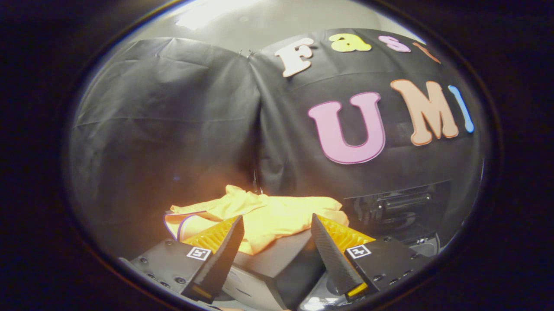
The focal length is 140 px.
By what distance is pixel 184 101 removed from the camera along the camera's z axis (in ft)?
1.314

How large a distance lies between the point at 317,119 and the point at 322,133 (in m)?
0.072

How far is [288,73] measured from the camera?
582mm

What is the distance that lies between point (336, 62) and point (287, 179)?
26.59 inches

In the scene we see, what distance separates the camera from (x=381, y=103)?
0.380m

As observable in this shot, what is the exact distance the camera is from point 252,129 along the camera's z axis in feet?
2.020

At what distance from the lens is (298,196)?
25.07 inches

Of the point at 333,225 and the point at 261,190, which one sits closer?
the point at 333,225

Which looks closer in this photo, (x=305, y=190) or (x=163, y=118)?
(x=163, y=118)

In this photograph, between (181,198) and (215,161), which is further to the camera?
(215,161)

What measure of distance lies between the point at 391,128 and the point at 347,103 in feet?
0.663

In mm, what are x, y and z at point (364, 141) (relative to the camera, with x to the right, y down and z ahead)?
(306, -84, 456)

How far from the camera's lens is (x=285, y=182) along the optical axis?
2.119 feet

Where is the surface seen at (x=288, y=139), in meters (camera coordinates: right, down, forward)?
(0.033, -0.111, 0.628)

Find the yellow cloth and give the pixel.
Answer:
(264, 216)

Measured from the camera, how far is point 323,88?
50.7 cm

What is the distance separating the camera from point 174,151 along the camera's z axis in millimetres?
388

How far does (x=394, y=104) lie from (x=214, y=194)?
0.792m
